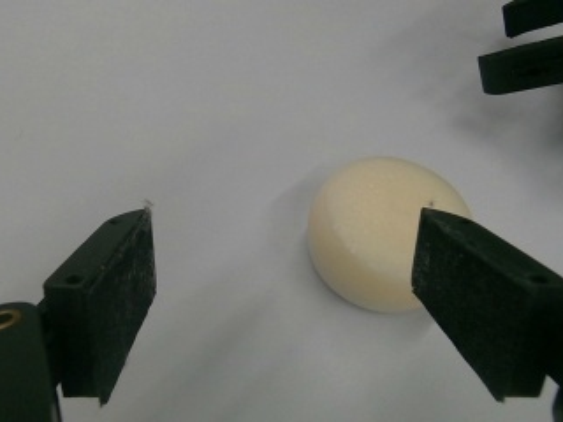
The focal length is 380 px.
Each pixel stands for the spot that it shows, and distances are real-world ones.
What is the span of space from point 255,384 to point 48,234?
0.117 m

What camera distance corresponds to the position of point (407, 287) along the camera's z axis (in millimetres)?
146

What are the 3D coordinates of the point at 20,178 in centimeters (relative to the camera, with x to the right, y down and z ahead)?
(-13.6, -1.7, 18.5)

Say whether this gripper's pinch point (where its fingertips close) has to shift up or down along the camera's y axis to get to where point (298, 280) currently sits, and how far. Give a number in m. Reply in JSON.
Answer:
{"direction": "down", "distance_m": 0.024}

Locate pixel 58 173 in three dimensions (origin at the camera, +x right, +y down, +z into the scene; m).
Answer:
(-0.117, -0.020, 0.190)

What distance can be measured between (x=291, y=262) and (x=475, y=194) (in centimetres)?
11.3

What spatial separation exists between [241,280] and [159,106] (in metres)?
0.125

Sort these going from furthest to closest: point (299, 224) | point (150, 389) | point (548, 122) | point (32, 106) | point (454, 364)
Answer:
point (548, 122) → point (32, 106) → point (299, 224) → point (454, 364) → point (150, 389)

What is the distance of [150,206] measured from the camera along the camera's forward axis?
0.186 meters

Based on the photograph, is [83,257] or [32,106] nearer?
[83,257]

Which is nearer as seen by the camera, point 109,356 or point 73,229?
point 109,356

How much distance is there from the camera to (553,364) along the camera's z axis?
0.235 feet

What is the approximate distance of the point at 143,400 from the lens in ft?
0.450

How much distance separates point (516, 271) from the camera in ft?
0.241

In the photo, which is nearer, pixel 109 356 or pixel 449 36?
pixel 109 356

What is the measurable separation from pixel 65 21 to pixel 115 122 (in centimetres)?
12.1

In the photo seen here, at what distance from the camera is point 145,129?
8.49 inches

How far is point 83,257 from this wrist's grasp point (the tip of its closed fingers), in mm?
57

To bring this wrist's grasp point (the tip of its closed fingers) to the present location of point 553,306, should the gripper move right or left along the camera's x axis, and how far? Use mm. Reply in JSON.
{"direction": "right", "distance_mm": 48}

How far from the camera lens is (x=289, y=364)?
15.2 centimetres

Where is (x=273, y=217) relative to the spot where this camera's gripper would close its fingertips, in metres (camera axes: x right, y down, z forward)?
(-0.003, -0.004, 0.078)

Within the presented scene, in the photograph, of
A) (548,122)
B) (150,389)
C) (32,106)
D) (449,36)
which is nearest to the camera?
(150,389)

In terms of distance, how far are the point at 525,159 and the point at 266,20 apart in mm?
203

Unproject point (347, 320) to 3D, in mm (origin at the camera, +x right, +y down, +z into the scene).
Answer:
(27, 47, 166)

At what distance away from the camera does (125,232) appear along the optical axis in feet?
0.264

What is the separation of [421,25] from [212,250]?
26.0 cm

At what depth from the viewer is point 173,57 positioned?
0.845 feet
